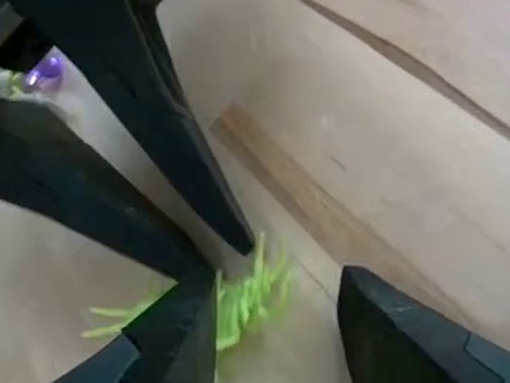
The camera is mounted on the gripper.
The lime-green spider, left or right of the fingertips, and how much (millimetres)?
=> left by 9 millimeters
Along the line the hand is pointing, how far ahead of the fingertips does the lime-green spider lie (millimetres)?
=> 10 millimeters
